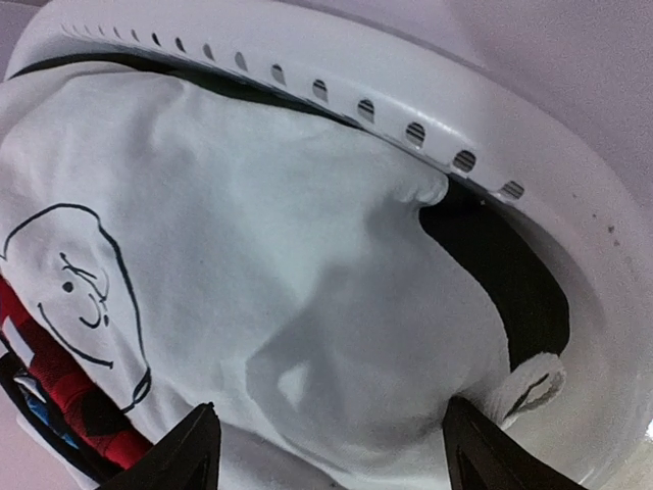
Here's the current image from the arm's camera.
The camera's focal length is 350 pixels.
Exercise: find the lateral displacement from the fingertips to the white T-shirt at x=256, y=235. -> 2.4 centimetres to the left.
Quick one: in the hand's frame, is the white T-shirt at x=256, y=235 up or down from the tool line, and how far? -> 4.4 centimetres up.
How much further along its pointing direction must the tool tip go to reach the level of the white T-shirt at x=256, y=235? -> 3.8 centimetres.
